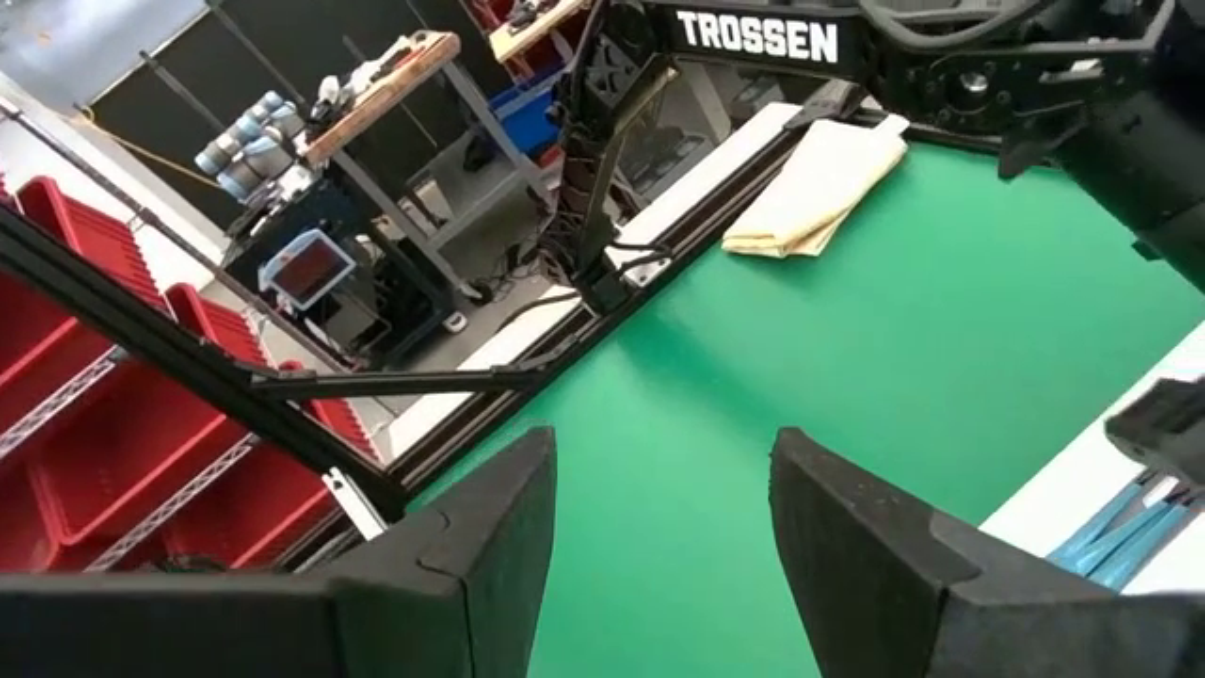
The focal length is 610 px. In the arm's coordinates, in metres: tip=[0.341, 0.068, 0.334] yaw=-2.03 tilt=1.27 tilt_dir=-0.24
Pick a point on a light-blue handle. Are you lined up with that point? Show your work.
Light-blue handle: at (1123, 571)
Where the gripper would land if lowered straight down: below the image
Error right in the image ≈ 0.090 m
Error up in the image ≈ 0.090 m
Image right, in the arm's axes = (cos(yaw), sin(yaw)) = (cos(-2.03), sin(-2.03)) = (-0.443, -0.896)
Image up, in the arm's axes = (-sin(yaw), cos(yaw)) = (0.896, -0.443)
Move = error right × image right + error up × image up = 0.090 × (-0.443, -0.896) + 0.090 × (0.896, -0.443) = (0.041, -0.121) m
Goal = tip + move = (0.341, 0.068) + (0.041, -0.121) = (0.382, -0.053) m
Length of the move = √(0.041² + (-0.121)²) = 0.128 m
Lined up (within 0.02 m)? 0.128 ≥ 0.02, so no
